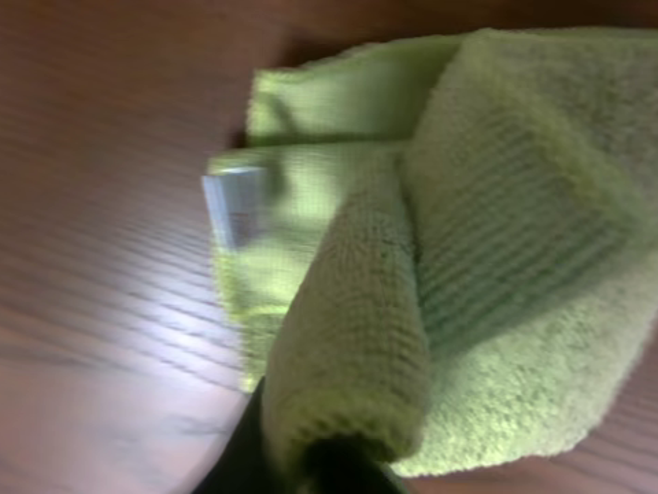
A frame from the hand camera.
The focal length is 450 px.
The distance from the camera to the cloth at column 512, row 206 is 10.2 cm.
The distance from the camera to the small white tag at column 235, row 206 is 15.2 cm.
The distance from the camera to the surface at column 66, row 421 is 18.9 cm.
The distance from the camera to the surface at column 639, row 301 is 10.8 cm.
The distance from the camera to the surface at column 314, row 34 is 14.3 cm.
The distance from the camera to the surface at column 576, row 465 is 20.5 cm.
